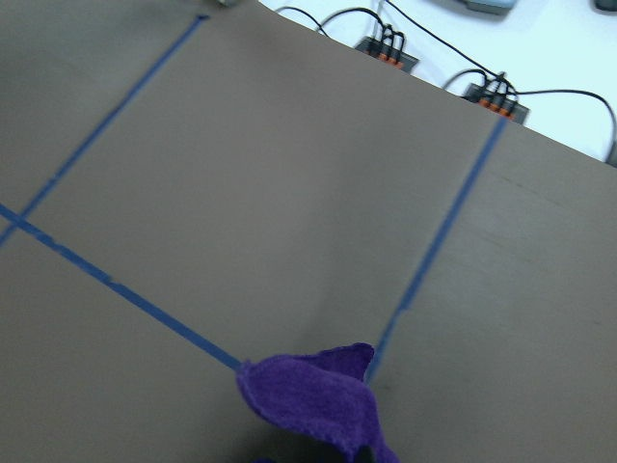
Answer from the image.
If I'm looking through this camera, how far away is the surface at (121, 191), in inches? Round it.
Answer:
19 in
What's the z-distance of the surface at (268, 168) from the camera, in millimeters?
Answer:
505 mm
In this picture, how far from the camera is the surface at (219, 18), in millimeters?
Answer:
593 mm
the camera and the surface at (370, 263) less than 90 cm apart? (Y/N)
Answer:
Y
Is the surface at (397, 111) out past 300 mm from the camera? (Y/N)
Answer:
Y
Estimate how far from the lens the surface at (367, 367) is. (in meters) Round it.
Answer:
0.42 m
